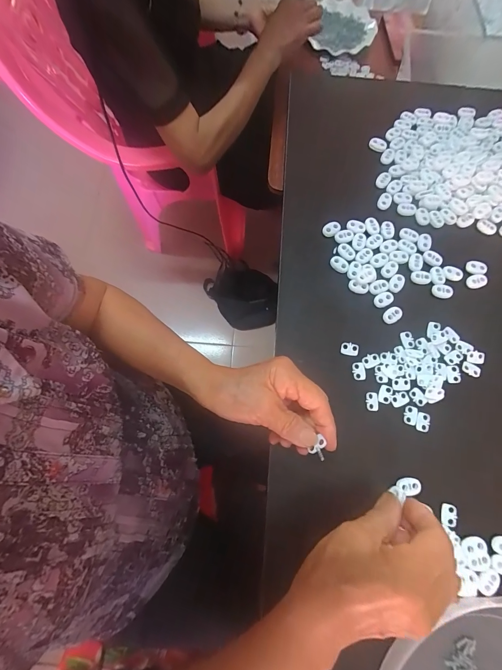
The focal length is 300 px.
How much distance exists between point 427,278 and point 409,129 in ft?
0.704

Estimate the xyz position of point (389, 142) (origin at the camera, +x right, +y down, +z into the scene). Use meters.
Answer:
(0.182, -0.252, 0.397)

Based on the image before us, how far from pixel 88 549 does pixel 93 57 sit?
30.72 inches

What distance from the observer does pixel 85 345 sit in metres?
0.292

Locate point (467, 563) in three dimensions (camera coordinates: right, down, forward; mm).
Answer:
(196, 207, 274)

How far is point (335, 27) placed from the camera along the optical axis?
0.771 meters

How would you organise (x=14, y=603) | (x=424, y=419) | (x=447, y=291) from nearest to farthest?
(x=14, y=603)
(x=424, y=419)
(x=447, y=291)

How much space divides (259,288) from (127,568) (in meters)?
0.935

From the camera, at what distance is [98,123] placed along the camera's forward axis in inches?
32.68

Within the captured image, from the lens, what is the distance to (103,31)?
0.519 meters

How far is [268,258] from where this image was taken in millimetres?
1066

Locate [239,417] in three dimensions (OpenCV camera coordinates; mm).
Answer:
(-10, 70, 257)

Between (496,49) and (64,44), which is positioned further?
(64,44)

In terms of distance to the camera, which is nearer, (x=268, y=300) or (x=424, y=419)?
(x=424, y=419)

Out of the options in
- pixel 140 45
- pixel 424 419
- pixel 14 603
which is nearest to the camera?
pixel 14 603

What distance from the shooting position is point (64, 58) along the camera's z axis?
77.3 centimetres

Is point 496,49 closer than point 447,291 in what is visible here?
No

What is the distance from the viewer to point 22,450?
0.207 meters

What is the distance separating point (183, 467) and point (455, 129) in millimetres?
568

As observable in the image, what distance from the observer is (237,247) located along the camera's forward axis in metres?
1.075

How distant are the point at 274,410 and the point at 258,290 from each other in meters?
0.914

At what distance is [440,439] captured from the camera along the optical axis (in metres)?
0.384

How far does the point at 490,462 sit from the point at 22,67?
1059 mm
